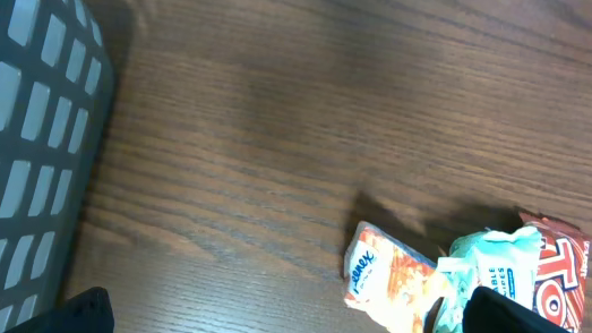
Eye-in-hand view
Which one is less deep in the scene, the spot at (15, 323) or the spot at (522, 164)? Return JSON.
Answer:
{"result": "spot at (15, 323)"}
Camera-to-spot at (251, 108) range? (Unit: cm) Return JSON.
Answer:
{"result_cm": 26.7}
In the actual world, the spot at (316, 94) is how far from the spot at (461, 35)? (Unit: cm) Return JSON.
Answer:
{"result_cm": 11.9}
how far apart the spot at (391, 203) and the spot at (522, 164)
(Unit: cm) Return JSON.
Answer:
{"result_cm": 10.1}
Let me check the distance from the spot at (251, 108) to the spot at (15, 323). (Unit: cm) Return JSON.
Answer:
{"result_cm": 19.1}
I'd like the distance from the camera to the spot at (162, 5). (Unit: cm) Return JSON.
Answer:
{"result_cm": 27.5}
